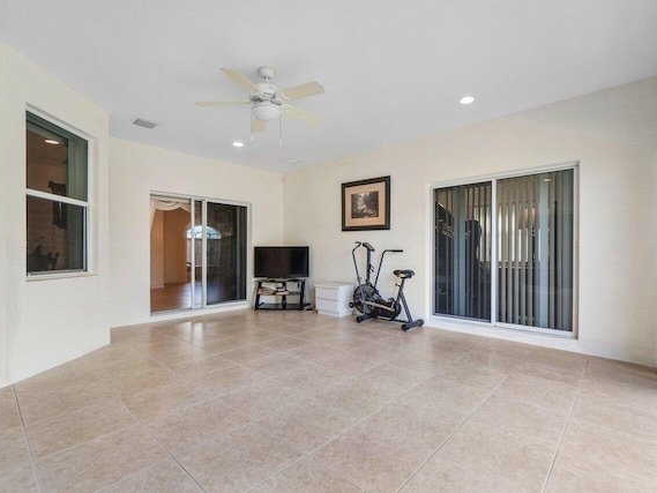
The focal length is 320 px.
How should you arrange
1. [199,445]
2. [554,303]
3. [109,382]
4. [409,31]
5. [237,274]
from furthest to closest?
[237,274] > [554,303] > [109,382] > [409,31] > [199,445]

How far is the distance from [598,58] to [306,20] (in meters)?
2.72

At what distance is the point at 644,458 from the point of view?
178 cm

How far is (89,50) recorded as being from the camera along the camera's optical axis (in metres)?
2.95

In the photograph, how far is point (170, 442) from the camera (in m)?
2.07

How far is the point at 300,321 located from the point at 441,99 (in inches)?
157

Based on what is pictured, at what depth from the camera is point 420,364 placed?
3360 millimetres

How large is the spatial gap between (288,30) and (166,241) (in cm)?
949

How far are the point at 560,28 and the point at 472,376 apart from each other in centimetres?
311

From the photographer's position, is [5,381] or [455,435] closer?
[455,435]

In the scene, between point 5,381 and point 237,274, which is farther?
point 237,274

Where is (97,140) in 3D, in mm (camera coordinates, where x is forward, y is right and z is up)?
(4128, -2885, 1332)

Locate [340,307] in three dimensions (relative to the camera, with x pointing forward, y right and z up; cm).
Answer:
(585, 23, -113)

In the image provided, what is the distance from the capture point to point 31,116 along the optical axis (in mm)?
3346

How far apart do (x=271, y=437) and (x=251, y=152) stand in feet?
16.2

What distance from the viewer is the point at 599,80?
10.6 ft

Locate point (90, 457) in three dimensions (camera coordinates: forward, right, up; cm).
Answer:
(195, -140, -125)

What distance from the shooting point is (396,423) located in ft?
7.31

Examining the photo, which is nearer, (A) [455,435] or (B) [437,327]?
(A) [455,435]

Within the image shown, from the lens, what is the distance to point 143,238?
547 centimetres

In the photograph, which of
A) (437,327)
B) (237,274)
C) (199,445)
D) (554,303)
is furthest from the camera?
(237,274)

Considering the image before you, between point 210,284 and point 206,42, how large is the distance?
4.64m

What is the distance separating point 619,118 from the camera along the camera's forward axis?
3324 millimetres
